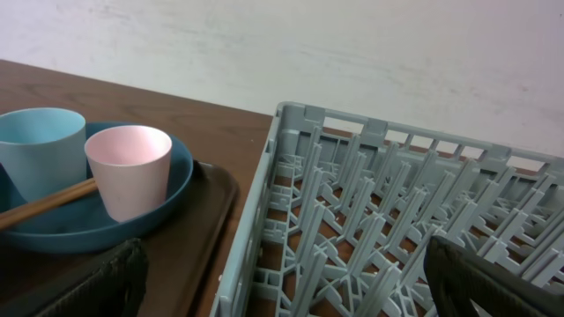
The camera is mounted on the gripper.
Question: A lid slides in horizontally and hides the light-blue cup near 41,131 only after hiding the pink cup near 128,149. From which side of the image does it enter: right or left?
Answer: right

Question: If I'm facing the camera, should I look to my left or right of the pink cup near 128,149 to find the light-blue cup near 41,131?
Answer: right

